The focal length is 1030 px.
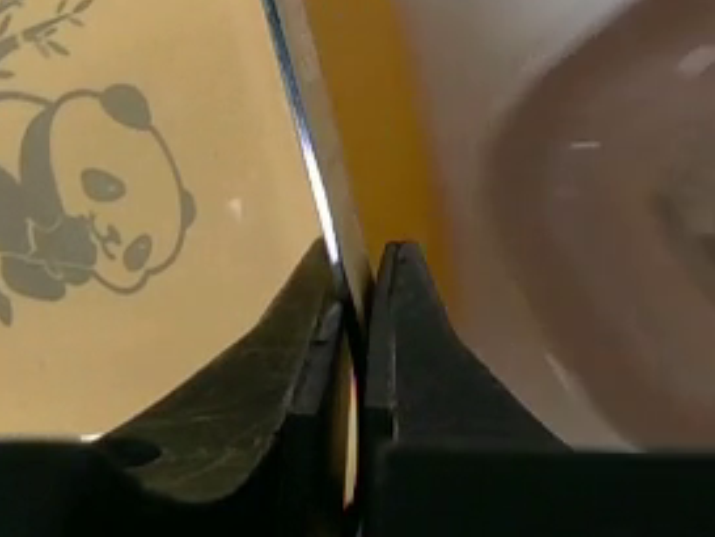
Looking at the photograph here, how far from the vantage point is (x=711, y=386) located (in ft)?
1.12

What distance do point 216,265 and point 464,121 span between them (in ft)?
0.75

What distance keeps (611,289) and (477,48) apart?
104mm

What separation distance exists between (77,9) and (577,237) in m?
0.23

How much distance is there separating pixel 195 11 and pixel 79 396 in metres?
0.07

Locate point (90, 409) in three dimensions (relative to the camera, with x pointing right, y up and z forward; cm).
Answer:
(-4.7, -2.4, 18.8)

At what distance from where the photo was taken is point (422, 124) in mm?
395

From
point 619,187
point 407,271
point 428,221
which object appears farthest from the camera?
point 428,221

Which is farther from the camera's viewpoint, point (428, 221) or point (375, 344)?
point (428, 221)

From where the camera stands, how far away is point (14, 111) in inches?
7.21

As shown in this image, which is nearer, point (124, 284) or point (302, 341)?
point (302, 341)

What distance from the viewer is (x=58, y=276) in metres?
0.19

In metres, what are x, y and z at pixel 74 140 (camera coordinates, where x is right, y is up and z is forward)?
(-0.049, 0.023, 0.180)

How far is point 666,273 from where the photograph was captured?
348mm

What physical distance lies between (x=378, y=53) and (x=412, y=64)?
0.03 m

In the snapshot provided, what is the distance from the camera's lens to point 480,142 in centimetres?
38.4

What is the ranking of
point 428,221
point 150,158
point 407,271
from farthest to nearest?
point 428,221, point 150,158, point 407,271

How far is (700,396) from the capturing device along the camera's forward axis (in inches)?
13.43

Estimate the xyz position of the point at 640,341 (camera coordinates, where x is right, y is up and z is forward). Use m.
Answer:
(0.096, -0.025, 0.352)

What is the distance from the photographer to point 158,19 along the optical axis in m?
0.17

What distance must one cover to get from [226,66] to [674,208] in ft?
0.73

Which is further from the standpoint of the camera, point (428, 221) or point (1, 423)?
point (428, 221)

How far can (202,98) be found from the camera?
170 millimetres
